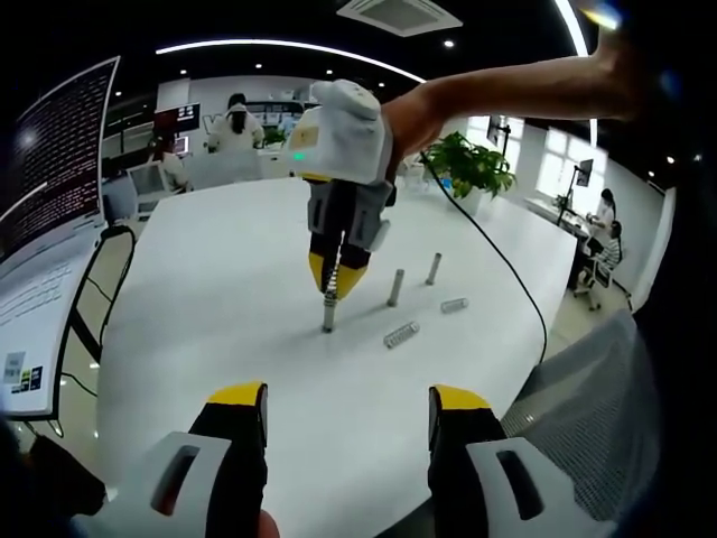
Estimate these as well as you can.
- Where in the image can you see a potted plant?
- (471, 169)
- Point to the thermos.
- I'd need a view that shows the thermos, and this one doesn't.
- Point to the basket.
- I'd need a view that shows the basket, and this one doesn't.
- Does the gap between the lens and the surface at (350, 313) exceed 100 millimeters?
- Yes.
